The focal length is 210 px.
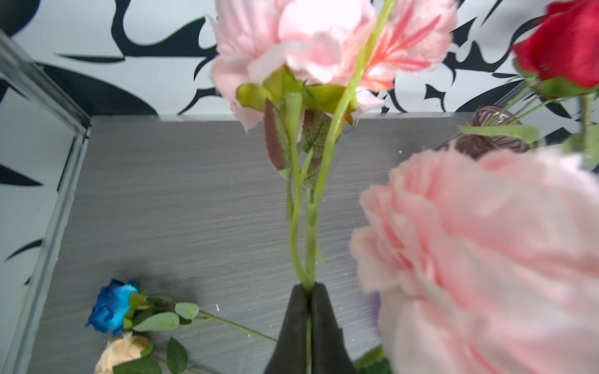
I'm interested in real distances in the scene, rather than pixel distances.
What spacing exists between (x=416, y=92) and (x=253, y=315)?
0.658 metres

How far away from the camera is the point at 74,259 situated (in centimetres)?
34.9

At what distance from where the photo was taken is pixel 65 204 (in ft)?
1.246

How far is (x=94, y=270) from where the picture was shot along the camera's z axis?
348mm

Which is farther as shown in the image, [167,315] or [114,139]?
[114,139]

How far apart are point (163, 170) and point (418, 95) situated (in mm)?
689

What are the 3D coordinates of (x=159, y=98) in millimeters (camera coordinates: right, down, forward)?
(-334, -170, 470)

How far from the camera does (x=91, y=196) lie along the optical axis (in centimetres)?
39.2

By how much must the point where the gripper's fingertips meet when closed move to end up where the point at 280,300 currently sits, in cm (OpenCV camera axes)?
(-4.8, 15.4, 28.1)

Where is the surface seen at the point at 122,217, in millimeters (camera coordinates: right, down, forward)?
(-343, 67, 387)

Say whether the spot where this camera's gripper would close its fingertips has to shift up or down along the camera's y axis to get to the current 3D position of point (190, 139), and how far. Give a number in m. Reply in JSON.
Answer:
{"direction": "up", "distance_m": 0.136}

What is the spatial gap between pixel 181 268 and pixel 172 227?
7.5cm

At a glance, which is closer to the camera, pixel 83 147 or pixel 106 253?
pixel 106 253

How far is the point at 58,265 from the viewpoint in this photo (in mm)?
342

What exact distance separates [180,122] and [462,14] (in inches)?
25.78

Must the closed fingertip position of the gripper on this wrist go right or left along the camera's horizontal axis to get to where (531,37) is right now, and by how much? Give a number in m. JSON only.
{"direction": "right", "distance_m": 0.151}

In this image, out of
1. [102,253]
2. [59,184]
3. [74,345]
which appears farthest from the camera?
[59,184]

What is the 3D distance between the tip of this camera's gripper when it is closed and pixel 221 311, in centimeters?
33.8

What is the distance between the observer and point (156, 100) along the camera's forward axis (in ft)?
1.550

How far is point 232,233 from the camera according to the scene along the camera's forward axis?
408 millimetres

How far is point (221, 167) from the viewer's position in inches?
18.18

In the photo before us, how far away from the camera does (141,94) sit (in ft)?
1.491

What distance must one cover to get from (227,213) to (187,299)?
0.491ft

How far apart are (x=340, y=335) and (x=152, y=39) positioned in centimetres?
49.9

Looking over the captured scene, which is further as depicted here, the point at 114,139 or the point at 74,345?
the point at 114,139

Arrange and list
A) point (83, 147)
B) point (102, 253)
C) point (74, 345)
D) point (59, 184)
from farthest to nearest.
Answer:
point (83, 147), point (59, 184), point (102, 253), point (74, 345)

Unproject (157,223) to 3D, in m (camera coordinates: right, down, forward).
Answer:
(-0.282, 0.079, 0.393)
